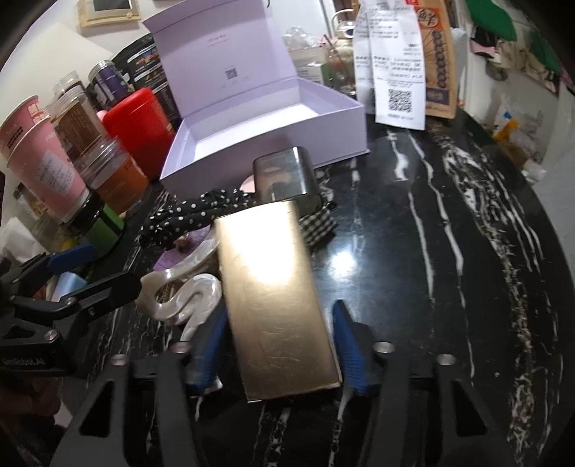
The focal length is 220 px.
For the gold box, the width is 4 centimetres.
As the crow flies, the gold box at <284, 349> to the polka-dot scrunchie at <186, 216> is 11 centimetres.
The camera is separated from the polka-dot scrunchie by 14 centimetres.
